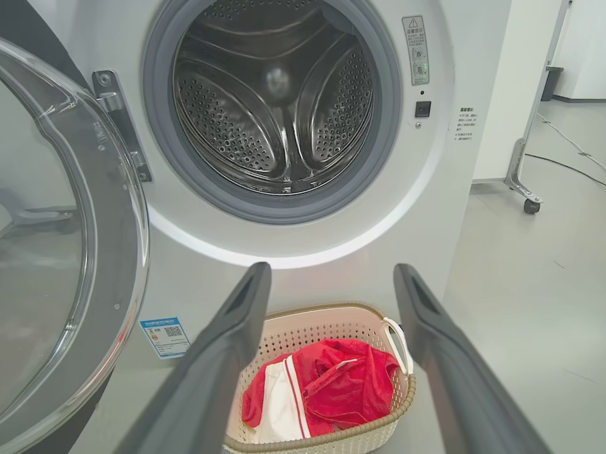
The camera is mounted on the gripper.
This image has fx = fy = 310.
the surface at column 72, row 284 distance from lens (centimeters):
30.2
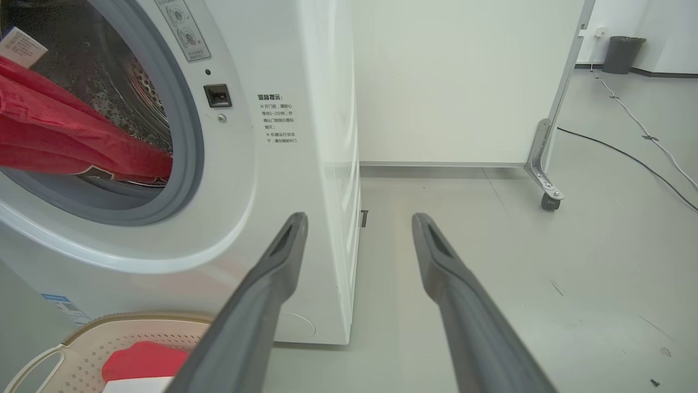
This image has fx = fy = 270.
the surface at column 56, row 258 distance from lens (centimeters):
38.4
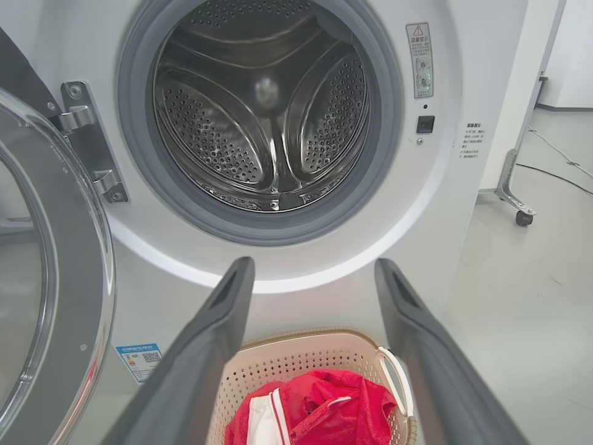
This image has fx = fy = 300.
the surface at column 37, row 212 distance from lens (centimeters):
24.8
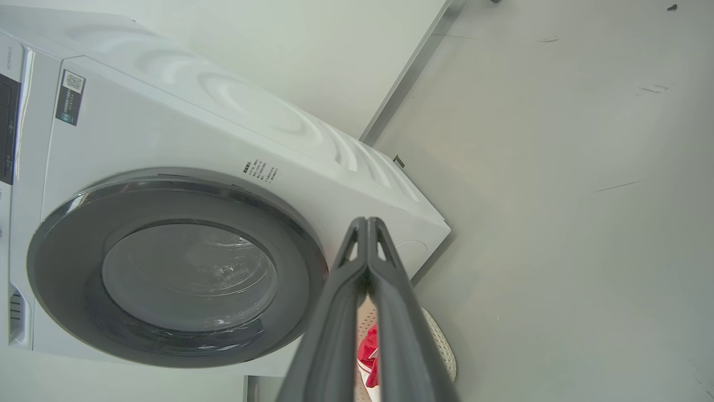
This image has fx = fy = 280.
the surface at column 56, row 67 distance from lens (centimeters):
24.6
